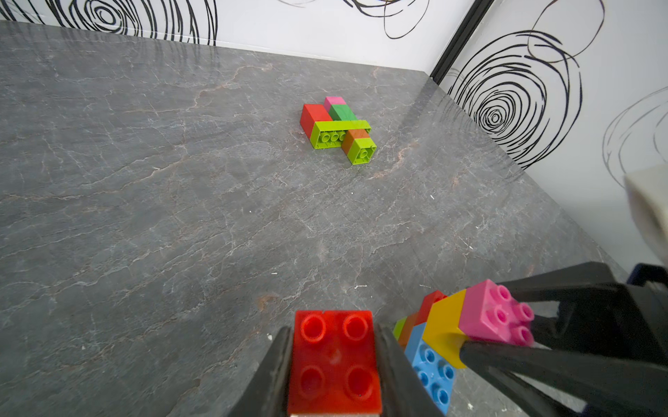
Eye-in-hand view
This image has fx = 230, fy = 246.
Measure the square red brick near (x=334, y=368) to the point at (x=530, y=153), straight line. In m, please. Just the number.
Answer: 0.723
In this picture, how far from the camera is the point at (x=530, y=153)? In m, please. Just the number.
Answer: 0.580
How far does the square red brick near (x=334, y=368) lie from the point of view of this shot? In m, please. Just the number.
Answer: 0.083
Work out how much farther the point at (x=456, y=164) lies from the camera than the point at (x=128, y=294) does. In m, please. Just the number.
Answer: 0.280
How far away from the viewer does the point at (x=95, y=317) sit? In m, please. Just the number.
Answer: 0.170
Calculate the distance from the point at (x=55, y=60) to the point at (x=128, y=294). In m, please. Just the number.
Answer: 0.313
